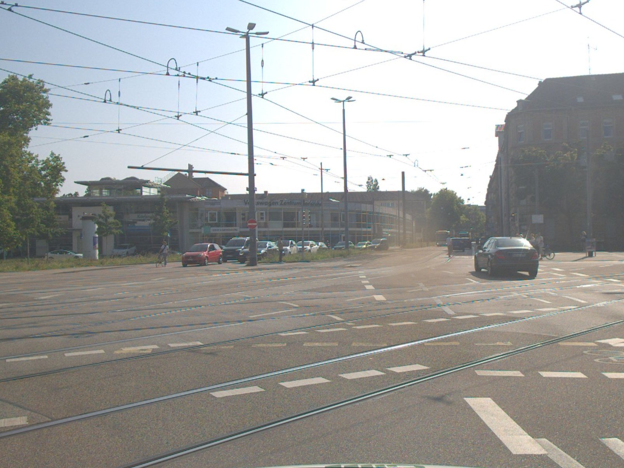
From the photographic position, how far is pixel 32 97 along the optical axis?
6115 centimetres

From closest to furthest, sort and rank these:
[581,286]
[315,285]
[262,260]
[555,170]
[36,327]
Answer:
[36,327], [581,286], [315,285], [262,260], [555,170]

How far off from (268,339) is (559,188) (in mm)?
58810

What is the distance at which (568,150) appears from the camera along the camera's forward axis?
2521 inches

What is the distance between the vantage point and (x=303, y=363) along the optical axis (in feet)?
24.8

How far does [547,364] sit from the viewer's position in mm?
7163

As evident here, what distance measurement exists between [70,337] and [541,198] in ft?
204

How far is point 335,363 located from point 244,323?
4.43 m

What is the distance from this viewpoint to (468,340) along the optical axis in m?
8.86

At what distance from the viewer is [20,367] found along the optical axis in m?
7.91

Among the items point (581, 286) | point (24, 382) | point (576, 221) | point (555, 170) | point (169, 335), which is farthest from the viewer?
point (576, 221)

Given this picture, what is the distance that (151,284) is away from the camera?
2459 cm

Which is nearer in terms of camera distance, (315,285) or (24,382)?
(24,382)

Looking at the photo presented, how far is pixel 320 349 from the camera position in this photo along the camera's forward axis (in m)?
8.58

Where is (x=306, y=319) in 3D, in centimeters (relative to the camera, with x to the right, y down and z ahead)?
(-10, 155, 1192)

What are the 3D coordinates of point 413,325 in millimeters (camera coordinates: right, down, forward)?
(1725, 1484, 10612)

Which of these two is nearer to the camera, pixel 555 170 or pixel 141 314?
pixel 141 314

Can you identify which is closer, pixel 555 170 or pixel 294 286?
pixel 294 286

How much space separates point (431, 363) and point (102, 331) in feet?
20.5

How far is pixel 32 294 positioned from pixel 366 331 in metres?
15.4

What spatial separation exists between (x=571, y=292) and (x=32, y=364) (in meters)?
13.1

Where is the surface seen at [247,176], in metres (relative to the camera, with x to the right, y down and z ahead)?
(-3.97, -3.38, 38.76)

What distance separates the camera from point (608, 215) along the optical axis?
64.5 m
